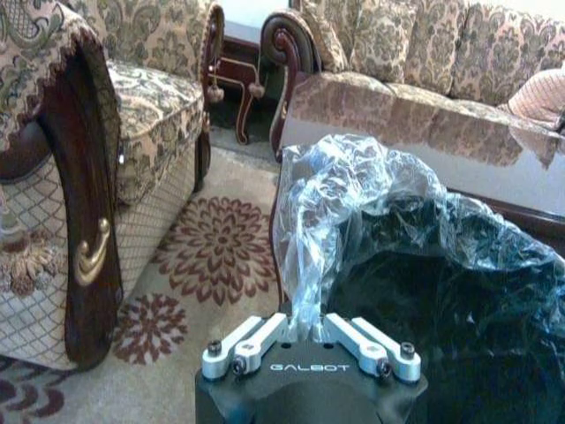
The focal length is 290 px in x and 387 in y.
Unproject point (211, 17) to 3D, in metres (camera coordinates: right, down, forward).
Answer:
(-0.312, -0.608, 1.182)

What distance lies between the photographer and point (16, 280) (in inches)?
17.64

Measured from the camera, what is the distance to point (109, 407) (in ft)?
2.30

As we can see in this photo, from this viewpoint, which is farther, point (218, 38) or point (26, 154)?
point (218, 38)

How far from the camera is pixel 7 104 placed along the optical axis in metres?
0.39

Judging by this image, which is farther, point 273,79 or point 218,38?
point 273,79

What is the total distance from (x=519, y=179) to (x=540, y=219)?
0.17m

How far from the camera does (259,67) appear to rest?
170.0 cm

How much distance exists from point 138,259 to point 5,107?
56.0 cm

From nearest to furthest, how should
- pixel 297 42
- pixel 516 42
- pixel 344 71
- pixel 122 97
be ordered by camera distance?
pixel 122 97 → pixel 297 42 → pixel 344 71 → pixel 516 42

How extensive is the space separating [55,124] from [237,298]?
667 millimetres

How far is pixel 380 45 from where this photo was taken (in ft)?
6.44

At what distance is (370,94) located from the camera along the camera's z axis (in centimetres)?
125.4

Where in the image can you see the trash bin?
[424,283]

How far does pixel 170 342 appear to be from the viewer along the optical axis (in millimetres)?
849

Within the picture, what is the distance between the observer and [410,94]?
5.821 feet

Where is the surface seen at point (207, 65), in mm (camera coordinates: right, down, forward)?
(-338, -467, 1209)

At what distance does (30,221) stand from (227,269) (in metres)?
0.63
